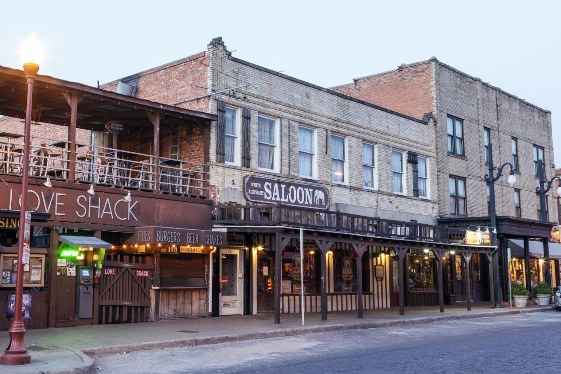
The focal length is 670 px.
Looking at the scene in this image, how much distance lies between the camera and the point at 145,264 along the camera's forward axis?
19.3 m

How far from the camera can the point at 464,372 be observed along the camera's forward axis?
36.3ft

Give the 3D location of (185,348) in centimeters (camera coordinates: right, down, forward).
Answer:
(-203, 346, 1439)

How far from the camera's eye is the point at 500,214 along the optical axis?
35394 millimetres

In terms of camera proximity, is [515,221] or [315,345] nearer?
[315,345]

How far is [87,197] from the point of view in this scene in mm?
17613

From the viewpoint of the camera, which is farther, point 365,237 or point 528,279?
point 528,279

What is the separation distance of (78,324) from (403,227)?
11956 millimetres

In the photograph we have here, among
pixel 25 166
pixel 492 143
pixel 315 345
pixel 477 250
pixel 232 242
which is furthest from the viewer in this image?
pixel 492 143

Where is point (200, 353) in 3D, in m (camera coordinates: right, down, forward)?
(-1.62, 3.35, 13.54)

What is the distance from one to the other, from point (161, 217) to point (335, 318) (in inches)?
254

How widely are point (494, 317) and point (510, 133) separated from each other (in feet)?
49.2

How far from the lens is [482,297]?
33.7m

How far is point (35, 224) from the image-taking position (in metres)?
16.7

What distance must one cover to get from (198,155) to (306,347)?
8731 millimetres

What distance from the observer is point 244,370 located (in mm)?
11308

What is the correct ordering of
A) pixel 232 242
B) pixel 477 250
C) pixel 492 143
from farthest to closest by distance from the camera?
pixel 492 143 > pixel 477 250 > pixel 232 242

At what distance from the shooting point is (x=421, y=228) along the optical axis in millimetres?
24352

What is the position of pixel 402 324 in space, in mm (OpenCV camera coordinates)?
(3731, 4205, 20896)

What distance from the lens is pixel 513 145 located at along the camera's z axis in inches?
1471

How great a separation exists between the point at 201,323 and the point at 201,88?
7.69 meters

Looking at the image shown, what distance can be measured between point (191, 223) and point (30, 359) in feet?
30.6

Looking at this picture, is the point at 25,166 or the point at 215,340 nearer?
the point at 25,166
